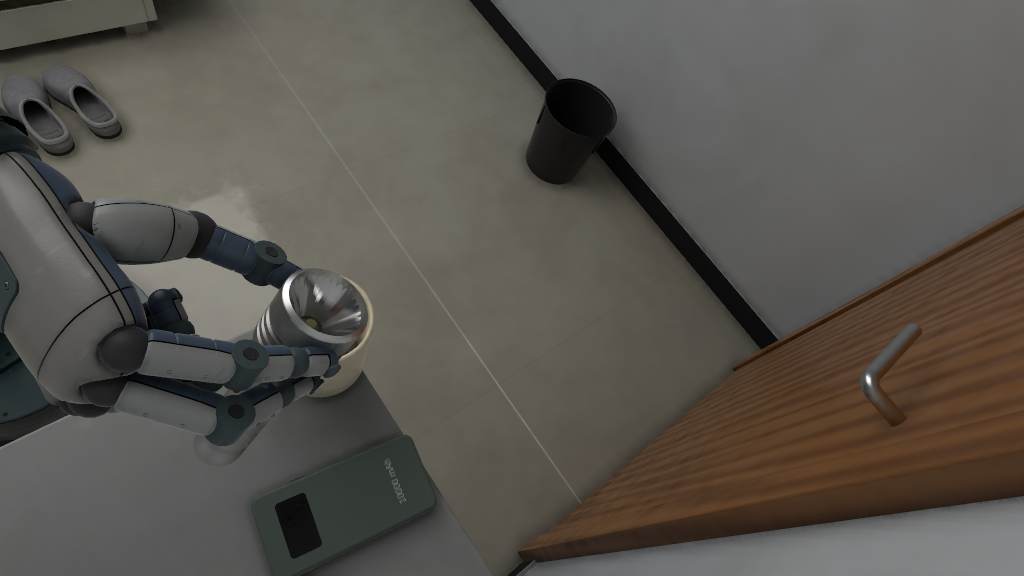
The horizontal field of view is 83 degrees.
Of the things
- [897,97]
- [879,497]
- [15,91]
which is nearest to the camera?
[879,497]

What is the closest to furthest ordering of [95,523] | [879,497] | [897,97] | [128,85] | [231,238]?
[231,238] → [95,523] → [879,497] → [897,97] → [128,85]

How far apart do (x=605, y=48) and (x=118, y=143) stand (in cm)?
147.1

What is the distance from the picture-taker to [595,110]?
190.8 cm

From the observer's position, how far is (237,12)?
192.6 cm

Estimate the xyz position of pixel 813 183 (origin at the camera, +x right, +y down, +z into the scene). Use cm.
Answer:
(80.2, -27.8, 153.5)

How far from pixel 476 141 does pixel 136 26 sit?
3.557 feet

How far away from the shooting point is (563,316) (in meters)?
1.752

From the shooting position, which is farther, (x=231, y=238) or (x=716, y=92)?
(x=716, y=92)

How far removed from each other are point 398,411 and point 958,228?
139.6 centimetres

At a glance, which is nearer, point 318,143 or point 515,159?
point 318,143

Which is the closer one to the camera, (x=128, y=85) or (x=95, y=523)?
(x=95, y=523)

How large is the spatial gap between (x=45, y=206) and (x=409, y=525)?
369 mm

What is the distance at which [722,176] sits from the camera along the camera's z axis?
1746 millimetres

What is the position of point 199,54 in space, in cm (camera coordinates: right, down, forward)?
(-97.8, -73.1, 180.6)

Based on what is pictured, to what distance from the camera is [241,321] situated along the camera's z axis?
4.828ft

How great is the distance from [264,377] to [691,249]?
1.862 m

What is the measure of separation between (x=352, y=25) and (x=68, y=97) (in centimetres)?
90.3

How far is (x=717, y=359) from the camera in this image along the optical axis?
1.843 m

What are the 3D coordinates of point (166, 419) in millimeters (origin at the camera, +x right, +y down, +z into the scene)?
(-137, 52, 228)

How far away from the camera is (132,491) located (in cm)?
44.6

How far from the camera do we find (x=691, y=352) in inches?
71.89

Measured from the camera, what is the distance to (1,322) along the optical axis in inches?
8.64
